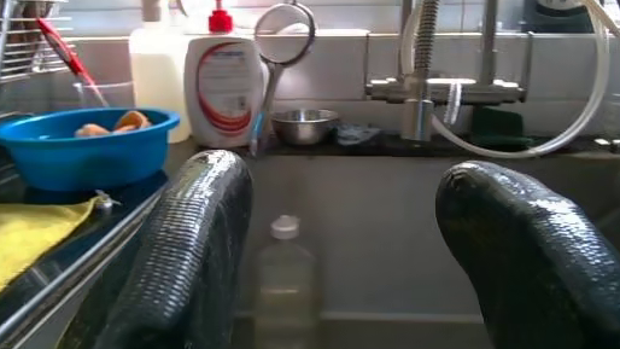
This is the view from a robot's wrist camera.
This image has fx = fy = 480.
Between the utensil located at (299,126) and the bottle located at (286,273), the distance is 17.0 centimetres.
The image puts the utensil located at (299,126) at a depth of 57.2 centimetres.
The depth of the bottle located at (286,273) is 54.4 centimetres.
Along its longest axis, the utensil located at (299,126) measures 7.1 centimetres.
